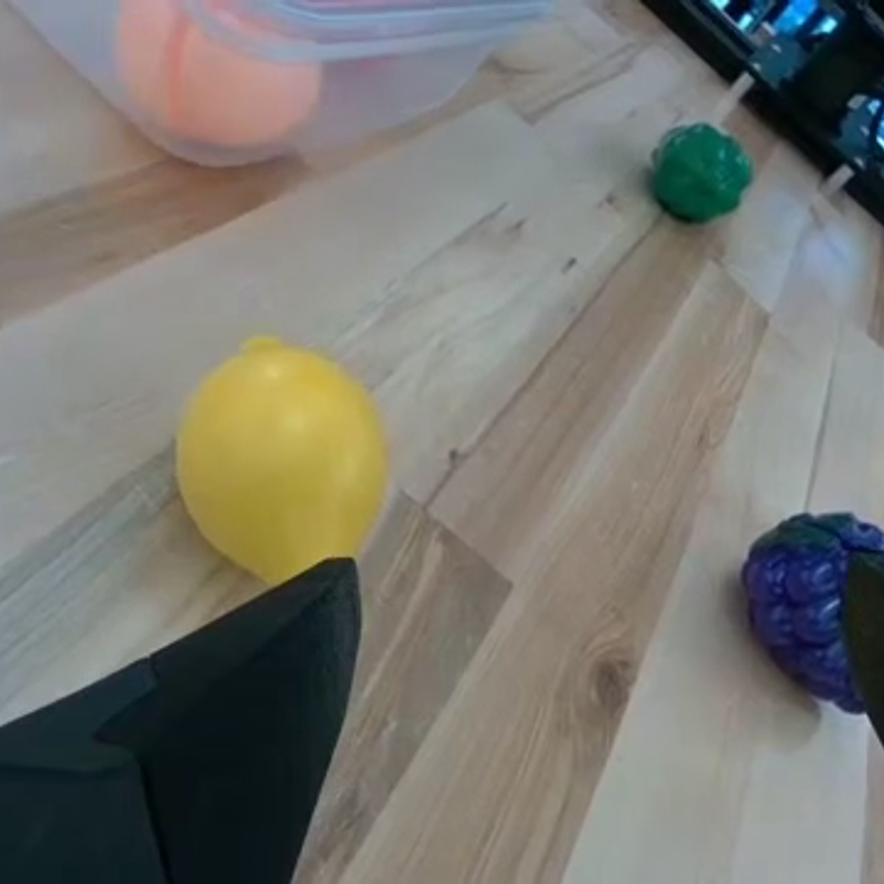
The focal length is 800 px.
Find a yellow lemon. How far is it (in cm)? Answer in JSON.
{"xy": [281, 460], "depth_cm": 15.3}
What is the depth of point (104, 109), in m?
0.232
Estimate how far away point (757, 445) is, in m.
0.335
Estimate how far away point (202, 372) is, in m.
0.200
